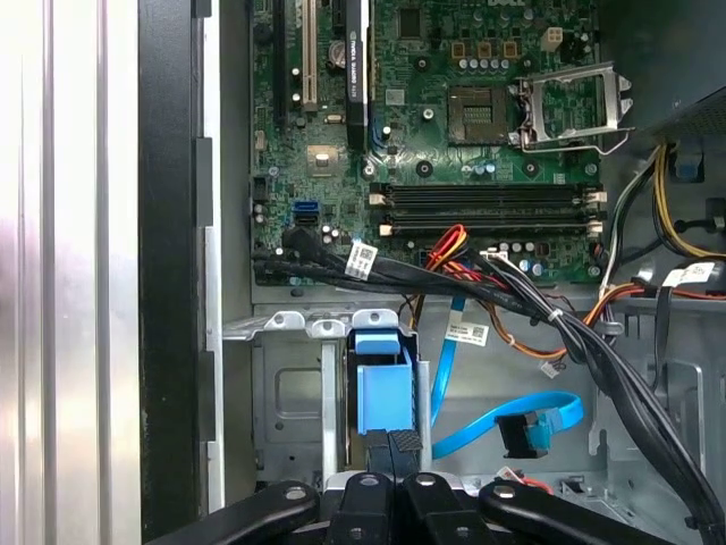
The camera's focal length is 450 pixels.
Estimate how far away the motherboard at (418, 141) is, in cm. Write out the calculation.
Real span ≈ 22.7 cm
Endpoints: (253, 141), (584, 141)
Span in the image = 584 - 253 = 331 px
Depth = focal length · real span / span in the image = 450 · 22.7 / 331 = 30.9 cm
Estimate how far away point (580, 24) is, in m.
0.32
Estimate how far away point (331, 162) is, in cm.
31.3
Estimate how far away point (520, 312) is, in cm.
26.2
